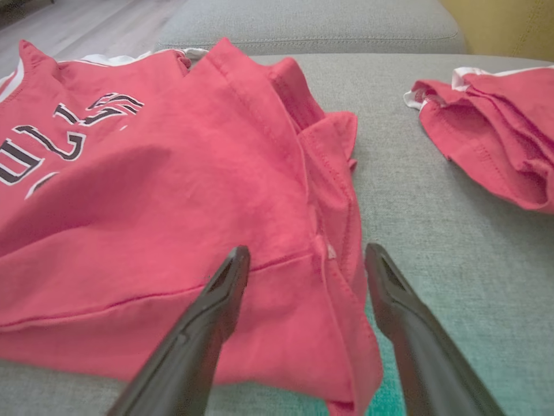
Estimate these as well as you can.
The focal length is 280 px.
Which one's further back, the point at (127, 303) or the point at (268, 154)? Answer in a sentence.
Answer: In this photo, of the point at (127, 303) and the point at (268, 154), the more distant one is the point at (268, 154).
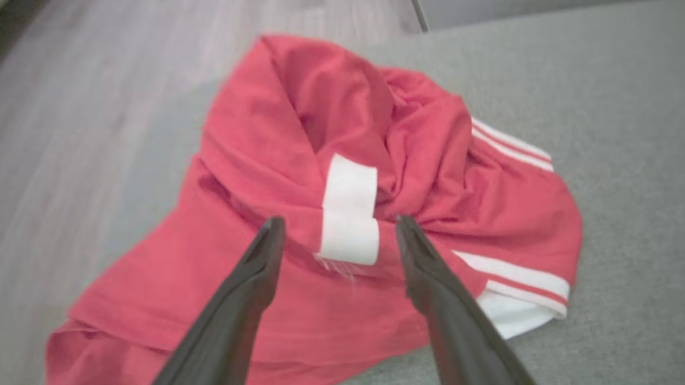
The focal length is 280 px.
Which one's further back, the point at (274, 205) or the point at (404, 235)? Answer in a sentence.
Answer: In this photo, of the point at (274, 205) and the point at (404, 235), the more distant one is the point at (274, 205).
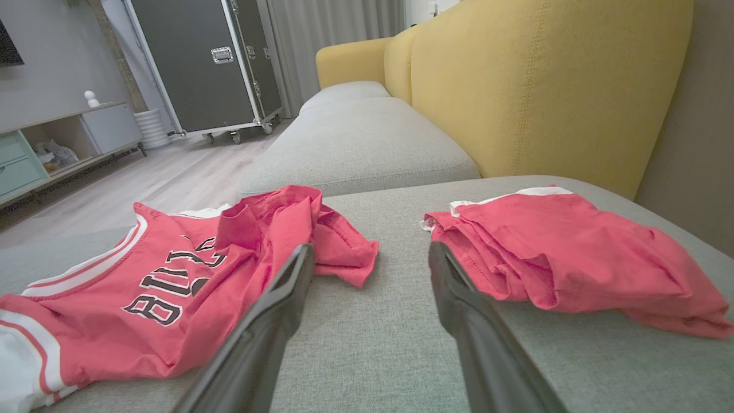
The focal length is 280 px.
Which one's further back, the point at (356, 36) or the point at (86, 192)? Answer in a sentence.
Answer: In this photo, of the point at (356, 36) and the point at (86, 192), the more distant one is the point at (356, 36).
